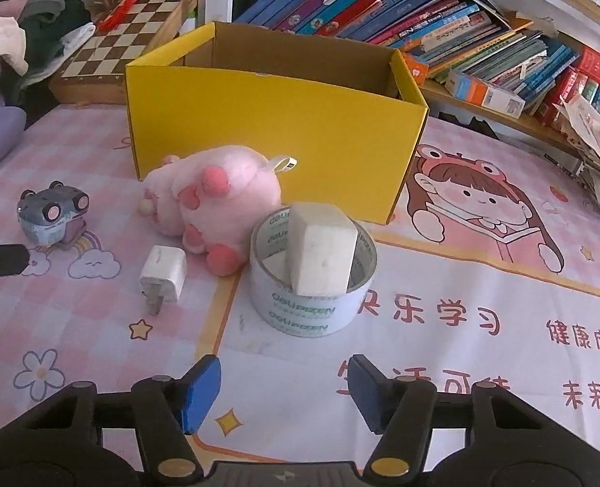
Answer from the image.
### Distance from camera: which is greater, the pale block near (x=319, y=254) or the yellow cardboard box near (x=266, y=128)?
The yellow cardboard box

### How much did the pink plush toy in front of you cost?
I can't tell what the plush toy cost just from looking at it.

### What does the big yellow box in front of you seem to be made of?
The yellow box seems to be made of cardboard.

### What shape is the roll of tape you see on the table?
The roll of tape is ring-shaped, like a short hollow cylinder.

